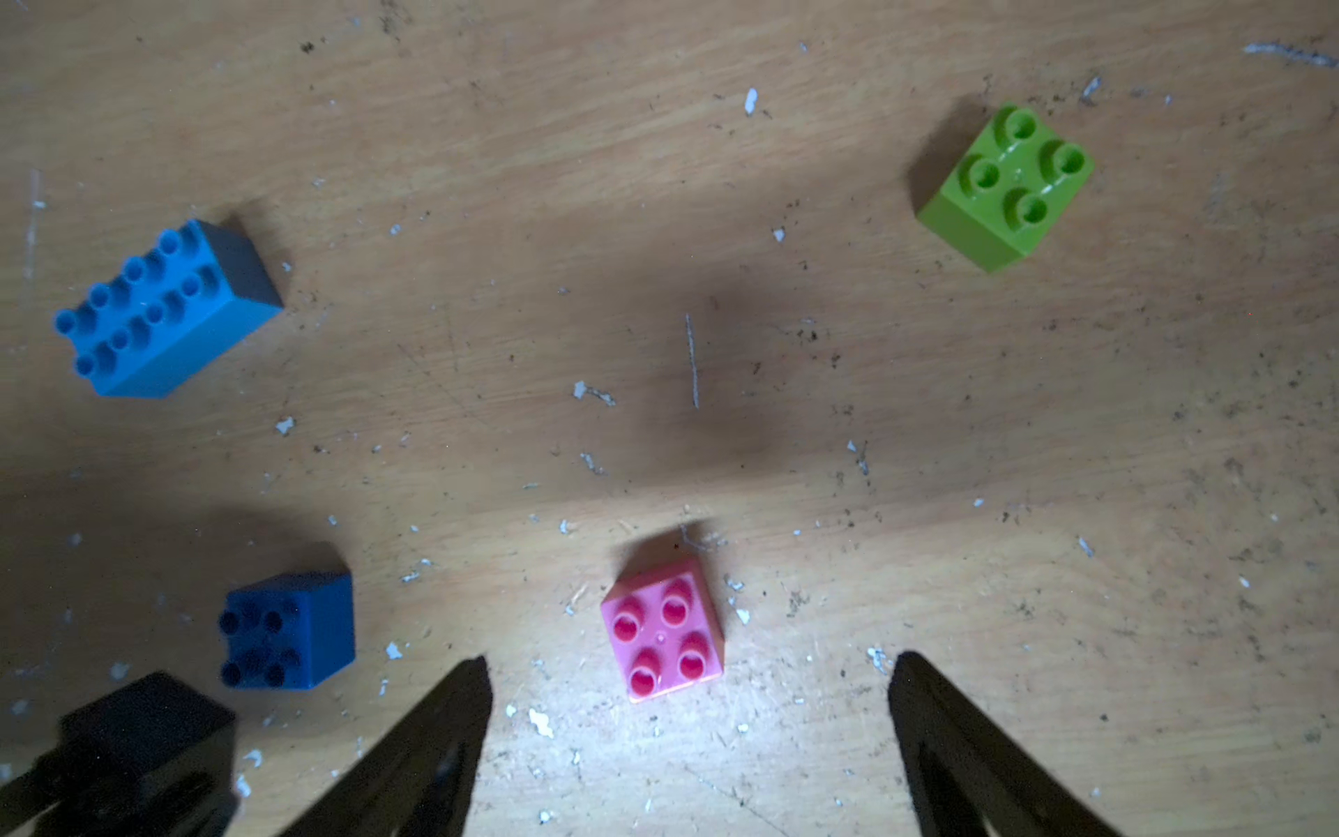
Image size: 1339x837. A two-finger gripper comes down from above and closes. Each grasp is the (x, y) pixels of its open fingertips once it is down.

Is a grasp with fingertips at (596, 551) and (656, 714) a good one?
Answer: Yes

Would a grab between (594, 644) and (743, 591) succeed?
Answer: Yes

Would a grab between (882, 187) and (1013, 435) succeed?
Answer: No

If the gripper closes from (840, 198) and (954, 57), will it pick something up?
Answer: No

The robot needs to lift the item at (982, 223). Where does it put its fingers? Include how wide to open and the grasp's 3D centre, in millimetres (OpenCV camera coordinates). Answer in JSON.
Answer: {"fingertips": [[921, 148], [1064, 253]], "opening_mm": 54, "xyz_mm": [102, -64, 151]}

